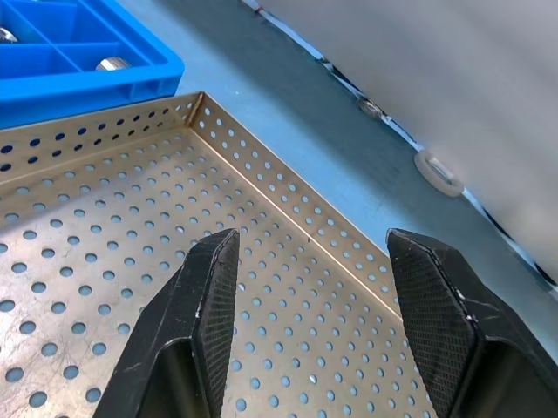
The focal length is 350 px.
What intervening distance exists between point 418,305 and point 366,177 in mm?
345

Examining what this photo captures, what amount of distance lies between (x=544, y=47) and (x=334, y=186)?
319 mm

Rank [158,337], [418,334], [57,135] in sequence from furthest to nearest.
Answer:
[57,135]
[418,334]
[158,337]

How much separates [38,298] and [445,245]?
0.596 ft

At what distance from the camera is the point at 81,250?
0.19 metres

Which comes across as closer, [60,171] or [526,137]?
[60,171]

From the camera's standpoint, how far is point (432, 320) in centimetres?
7.4

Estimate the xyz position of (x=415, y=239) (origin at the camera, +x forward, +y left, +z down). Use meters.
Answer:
(0.088, -0.036, 0.007)

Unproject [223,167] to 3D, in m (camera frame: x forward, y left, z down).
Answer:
(0.296, 0.045, -0.039)

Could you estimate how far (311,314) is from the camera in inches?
9.67

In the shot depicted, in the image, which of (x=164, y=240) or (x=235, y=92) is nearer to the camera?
(x=164, y=240)

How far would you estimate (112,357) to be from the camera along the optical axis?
0.17 metres

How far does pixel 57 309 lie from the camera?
0.550ft

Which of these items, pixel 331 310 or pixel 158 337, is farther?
pixel 331 310

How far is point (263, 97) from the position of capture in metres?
0.41

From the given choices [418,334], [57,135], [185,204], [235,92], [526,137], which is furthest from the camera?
[526,137]

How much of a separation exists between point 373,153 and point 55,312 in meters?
0.41

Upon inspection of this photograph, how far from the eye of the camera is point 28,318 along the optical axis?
0.522 feet

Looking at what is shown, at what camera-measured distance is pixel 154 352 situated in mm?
58

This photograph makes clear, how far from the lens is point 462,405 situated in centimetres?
6.5

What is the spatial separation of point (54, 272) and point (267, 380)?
131 mm

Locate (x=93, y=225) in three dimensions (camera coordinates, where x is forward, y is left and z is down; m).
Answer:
(0.205, 0.110, 0.008)

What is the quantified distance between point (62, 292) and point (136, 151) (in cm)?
12.4
